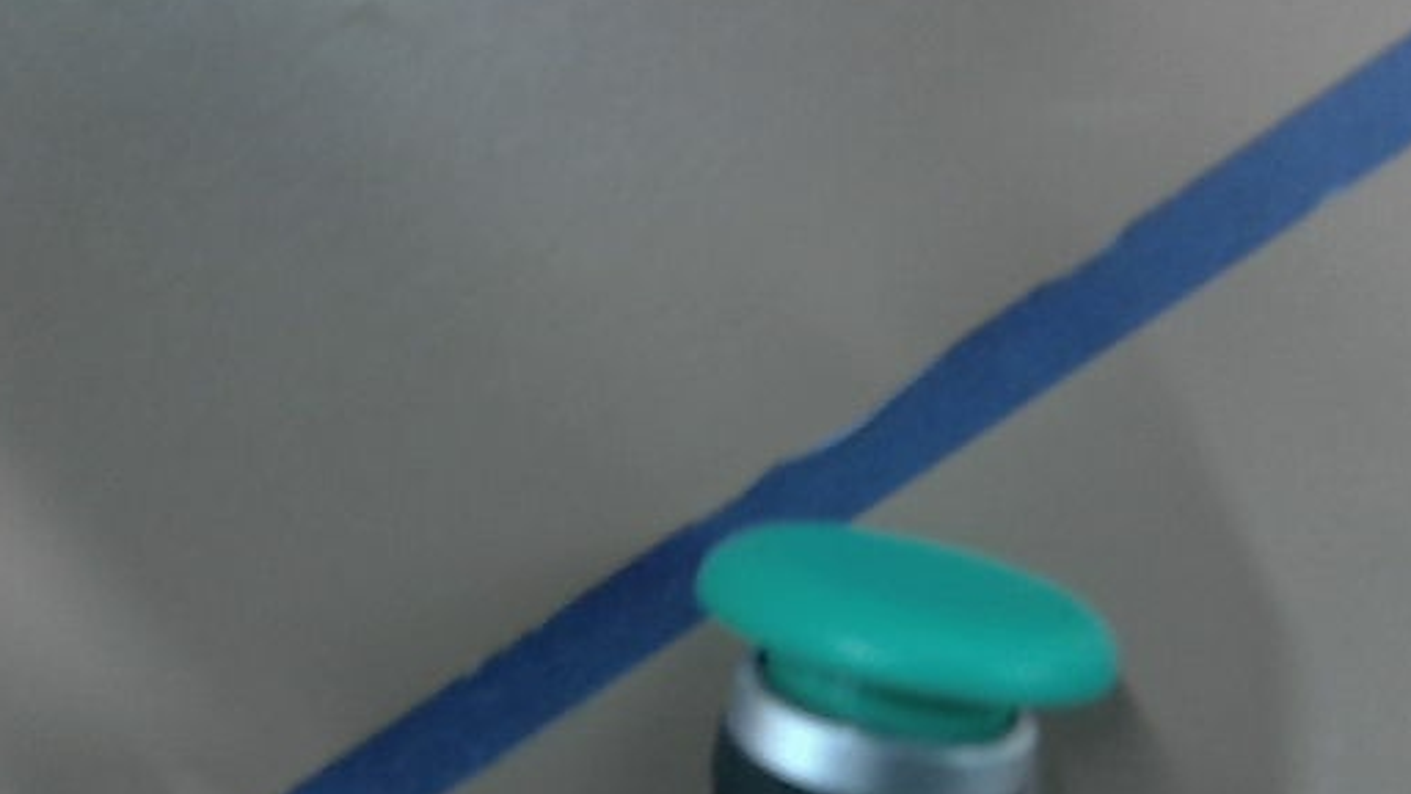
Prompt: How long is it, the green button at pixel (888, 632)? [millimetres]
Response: 37

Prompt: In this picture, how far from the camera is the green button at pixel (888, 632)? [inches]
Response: 4.1

